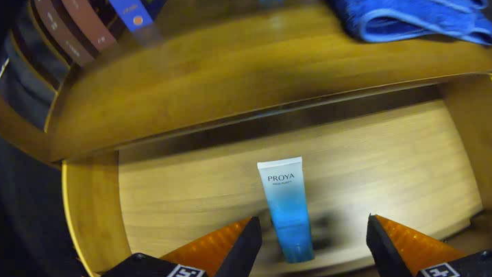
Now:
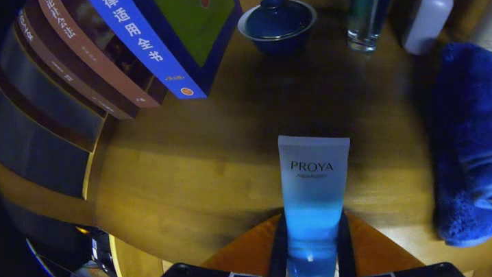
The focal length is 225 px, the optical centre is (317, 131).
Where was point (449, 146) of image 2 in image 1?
out of view
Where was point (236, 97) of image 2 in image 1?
[173, 16]
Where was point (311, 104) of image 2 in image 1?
[227, 3]
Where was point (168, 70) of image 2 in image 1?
[128, 2]
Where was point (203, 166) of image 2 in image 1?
[146, 56]
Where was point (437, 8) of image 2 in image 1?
out of view
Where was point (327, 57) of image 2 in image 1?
out of view
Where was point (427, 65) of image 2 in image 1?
out of view
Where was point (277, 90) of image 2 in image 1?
[203, 4]
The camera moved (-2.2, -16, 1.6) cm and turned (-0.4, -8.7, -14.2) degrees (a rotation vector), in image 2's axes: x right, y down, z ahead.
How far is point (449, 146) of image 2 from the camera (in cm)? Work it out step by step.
In image 1: out of view, so can't triangulate
Depth ≈ 14.8 cm
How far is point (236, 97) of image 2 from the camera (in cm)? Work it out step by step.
In image 1: (173, 16)
Lens distortion: too large to triangulate
Depth ≈ 20.2 cm
